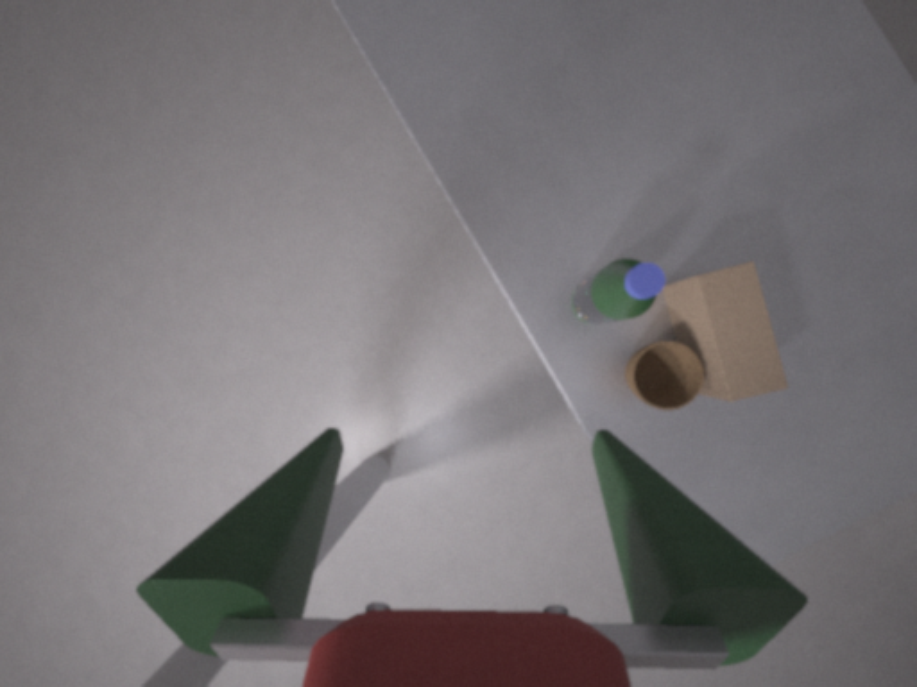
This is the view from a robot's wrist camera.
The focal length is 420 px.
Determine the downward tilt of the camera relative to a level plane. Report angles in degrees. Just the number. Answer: 85
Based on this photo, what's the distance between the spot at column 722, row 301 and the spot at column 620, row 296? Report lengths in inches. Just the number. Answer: 5.5
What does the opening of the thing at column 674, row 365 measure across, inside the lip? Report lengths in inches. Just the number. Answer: 2.9
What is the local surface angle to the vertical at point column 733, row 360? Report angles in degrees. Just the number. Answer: 90
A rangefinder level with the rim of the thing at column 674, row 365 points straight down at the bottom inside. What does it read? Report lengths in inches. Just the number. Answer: 2.4
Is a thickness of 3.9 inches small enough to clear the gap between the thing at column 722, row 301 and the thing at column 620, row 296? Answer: no
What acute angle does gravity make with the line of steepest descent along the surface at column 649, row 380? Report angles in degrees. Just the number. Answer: 89
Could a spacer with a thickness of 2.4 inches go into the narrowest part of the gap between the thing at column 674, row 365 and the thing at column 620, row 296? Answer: no
